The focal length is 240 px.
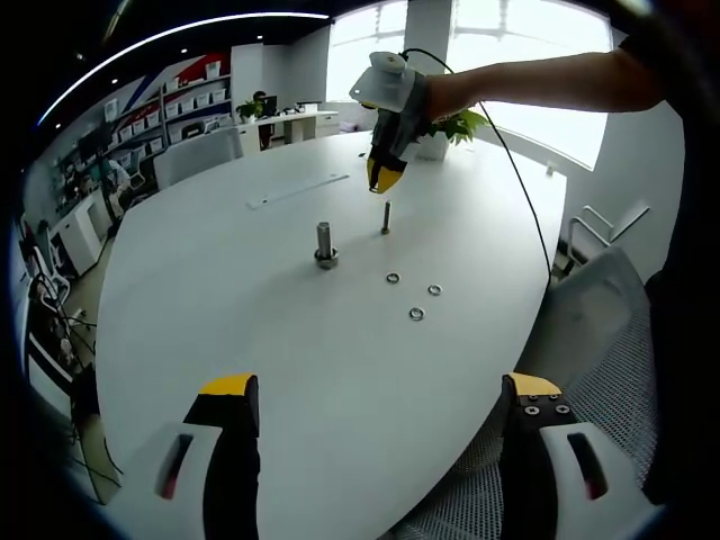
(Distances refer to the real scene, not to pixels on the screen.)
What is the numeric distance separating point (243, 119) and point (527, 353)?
3579mm

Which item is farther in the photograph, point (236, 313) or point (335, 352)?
point (236, 313)

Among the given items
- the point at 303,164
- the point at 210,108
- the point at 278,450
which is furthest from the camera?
the point at 210,108

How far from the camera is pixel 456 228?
17.75 inches

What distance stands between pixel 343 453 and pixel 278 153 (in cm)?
104.9

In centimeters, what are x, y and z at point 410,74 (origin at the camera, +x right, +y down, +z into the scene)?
(4.0, -22.3, 19.4)

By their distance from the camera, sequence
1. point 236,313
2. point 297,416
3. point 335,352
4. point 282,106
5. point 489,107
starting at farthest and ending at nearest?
1. point 282,106
2. point 489,107
3. point 236,313
4. point 335,352
5. point 297,416

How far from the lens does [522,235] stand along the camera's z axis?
0.463 metres

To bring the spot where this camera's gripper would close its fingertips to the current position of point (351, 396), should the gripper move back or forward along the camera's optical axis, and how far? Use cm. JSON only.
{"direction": "forward", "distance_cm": 9.4}

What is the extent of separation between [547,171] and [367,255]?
148.5cm

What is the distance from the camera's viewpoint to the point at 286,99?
12.987 ft

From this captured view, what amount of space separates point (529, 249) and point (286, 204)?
54.1 centimetres

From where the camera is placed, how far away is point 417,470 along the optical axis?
0.155 m

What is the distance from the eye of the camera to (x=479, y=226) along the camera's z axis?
0.468 metres

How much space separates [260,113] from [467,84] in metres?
3.573

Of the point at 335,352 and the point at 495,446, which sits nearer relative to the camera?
the point at 495,446

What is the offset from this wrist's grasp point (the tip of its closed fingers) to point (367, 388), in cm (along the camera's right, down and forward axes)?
(-1.0, 5.5, 10.2)

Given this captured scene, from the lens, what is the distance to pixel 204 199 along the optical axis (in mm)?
536

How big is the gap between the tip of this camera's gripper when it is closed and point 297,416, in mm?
130

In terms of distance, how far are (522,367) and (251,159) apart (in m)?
1.105

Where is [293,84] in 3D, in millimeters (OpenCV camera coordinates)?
(-1699, -3994, 3605)

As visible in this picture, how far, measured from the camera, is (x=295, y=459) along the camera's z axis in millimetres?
156

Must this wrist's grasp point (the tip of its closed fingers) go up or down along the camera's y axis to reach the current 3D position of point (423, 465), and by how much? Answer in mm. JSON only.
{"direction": "down", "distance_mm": 113}

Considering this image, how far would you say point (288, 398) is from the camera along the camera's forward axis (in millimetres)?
201

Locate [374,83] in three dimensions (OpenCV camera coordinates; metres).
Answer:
(0.000, -0.210, 0.200)

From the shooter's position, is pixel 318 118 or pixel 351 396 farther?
pixel 318 118

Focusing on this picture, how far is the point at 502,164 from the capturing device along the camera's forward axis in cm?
99.0
